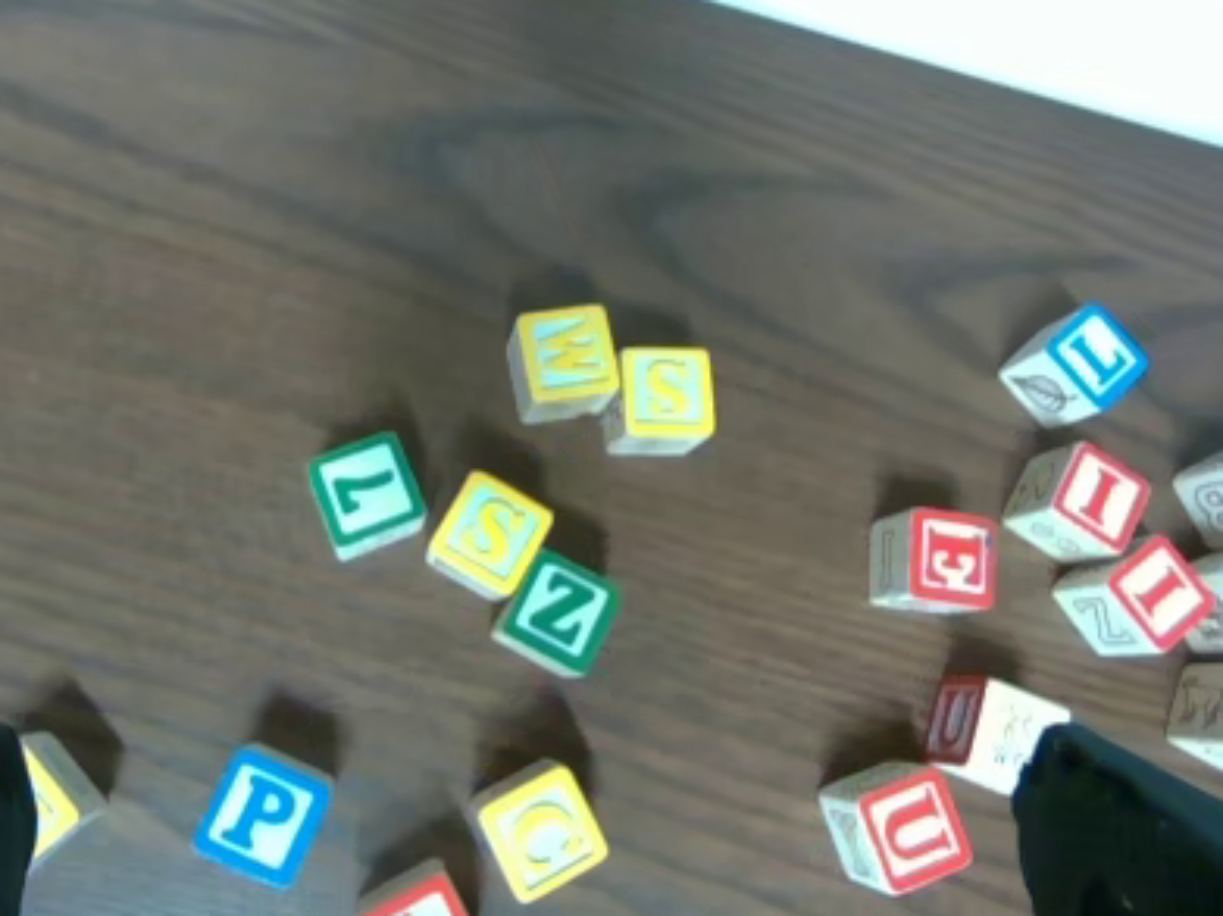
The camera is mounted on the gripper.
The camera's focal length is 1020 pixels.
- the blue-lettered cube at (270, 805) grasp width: 3 cm
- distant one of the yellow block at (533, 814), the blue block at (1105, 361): the blue block
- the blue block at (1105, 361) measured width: 3 cm
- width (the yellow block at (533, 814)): 3 cm
